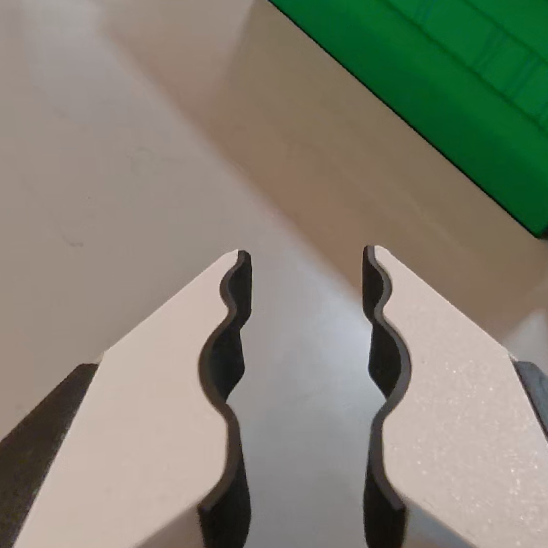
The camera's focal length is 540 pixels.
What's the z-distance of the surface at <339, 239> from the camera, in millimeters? Estimated at 249 mm.
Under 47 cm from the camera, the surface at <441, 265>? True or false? true
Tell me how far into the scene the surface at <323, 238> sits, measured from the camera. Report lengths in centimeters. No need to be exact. 25 cm, roughly.
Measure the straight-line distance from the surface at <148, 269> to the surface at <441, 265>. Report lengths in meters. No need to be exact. The distance is about 0.14 m.
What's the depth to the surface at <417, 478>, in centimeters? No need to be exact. Looks like 7 cm.
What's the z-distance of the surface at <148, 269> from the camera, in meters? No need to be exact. Maybe 0.20 m.
